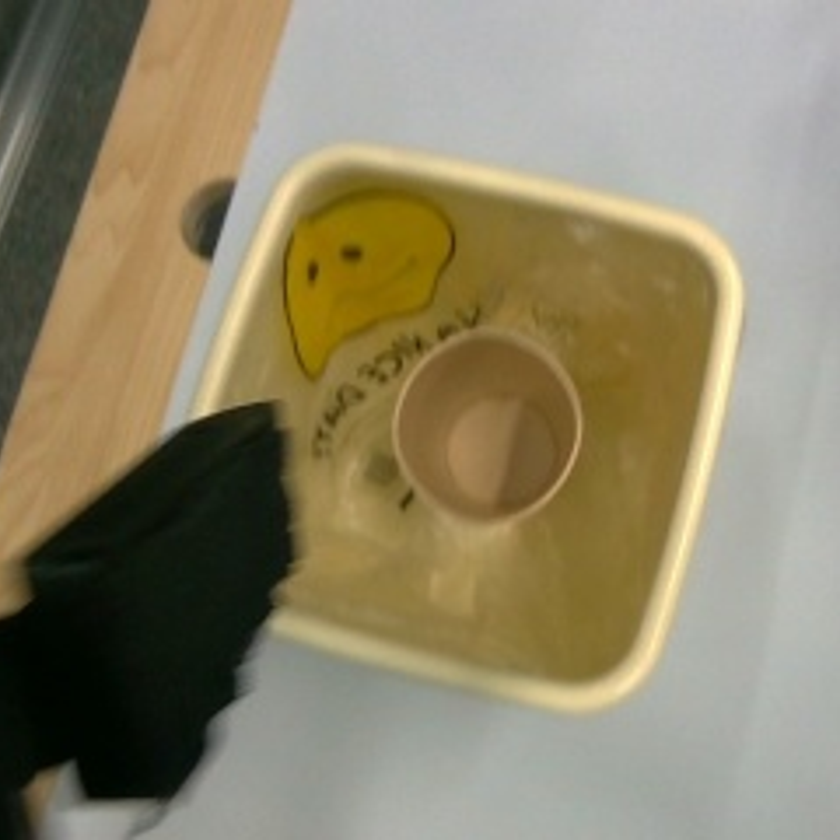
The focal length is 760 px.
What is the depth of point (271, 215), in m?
0.247
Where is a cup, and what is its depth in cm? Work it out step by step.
Position in the image: (488, 414)
Opposite edges: (447, 507), (530, 341)
Span in the image = sqrt((530 - 447)^2 + (507 - 341)^2) = 186 px
Physical span ≈ 8.1 cm
Distance from the camera = focal length * physical span / span in the image = 760 * 8.1 / 186 = 33.1 cm
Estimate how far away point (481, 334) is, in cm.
31.4
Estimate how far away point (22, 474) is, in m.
0.417
